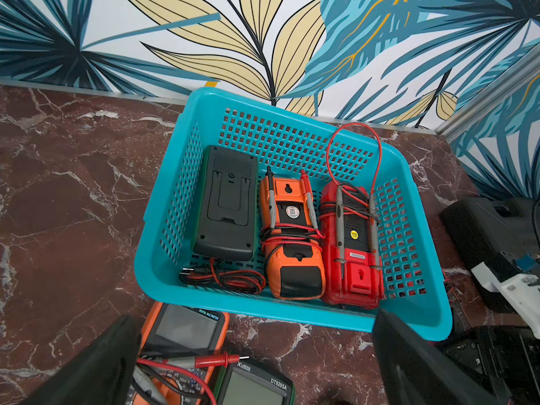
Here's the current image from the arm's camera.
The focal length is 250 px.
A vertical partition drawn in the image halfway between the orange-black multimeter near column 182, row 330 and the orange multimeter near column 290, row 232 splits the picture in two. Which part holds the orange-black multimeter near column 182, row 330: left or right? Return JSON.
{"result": "left"}
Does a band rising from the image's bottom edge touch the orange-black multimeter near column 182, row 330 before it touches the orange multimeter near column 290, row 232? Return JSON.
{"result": "yes"}
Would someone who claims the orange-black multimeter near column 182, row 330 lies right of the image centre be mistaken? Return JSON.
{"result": "yes"}
